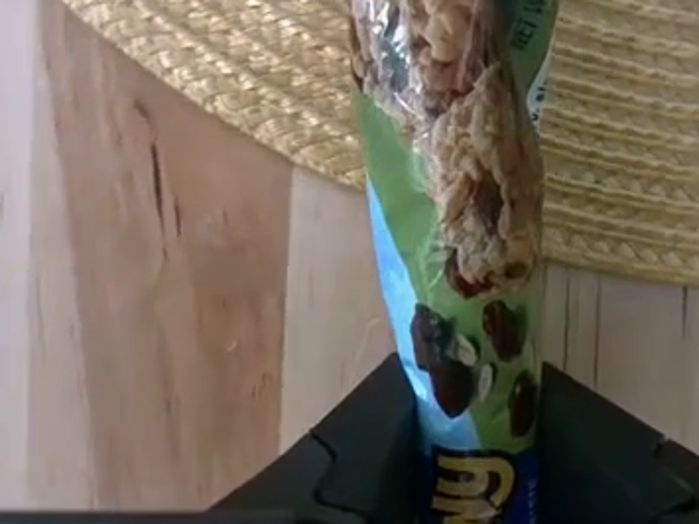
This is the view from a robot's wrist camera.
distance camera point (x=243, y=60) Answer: about 11.3 centimetres
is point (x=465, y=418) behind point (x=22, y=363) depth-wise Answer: nope
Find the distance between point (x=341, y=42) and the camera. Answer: about 11.0 centimetres
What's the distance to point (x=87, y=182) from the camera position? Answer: about 11.7 centimetres
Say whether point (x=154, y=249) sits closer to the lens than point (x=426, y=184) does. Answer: nope
